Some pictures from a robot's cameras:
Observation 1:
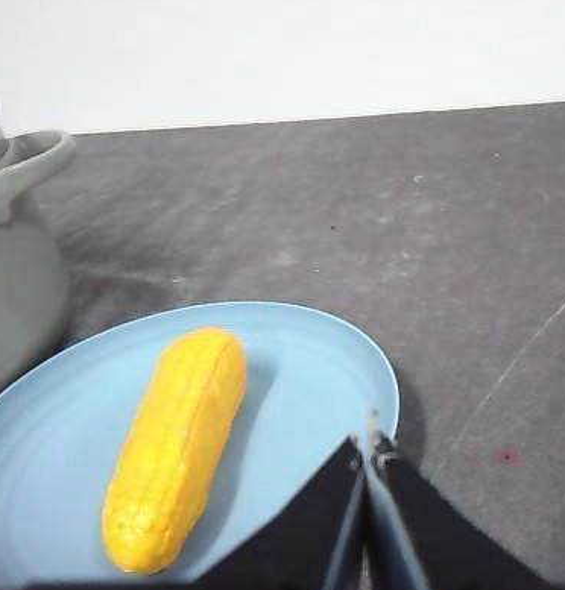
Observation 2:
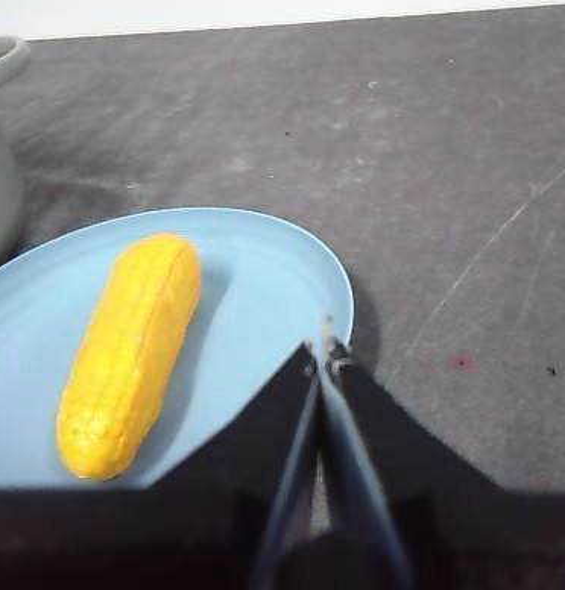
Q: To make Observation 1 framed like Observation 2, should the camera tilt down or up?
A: Down.
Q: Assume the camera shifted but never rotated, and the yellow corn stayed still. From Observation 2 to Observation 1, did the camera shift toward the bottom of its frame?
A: No.
